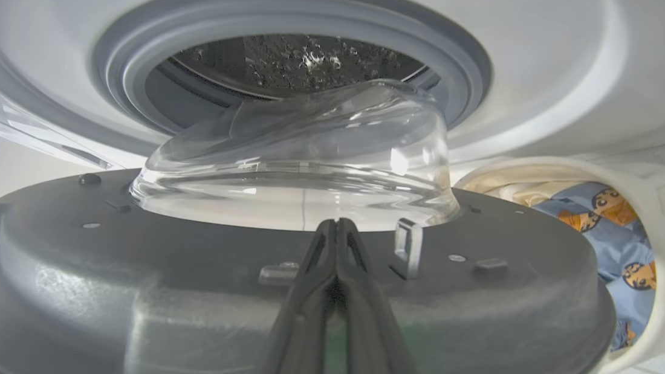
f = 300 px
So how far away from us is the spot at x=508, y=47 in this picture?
0.144 metres.
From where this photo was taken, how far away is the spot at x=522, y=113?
0.213 metres.
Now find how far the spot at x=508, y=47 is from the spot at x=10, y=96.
0.359 metres.
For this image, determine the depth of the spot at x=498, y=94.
0.192 metres.
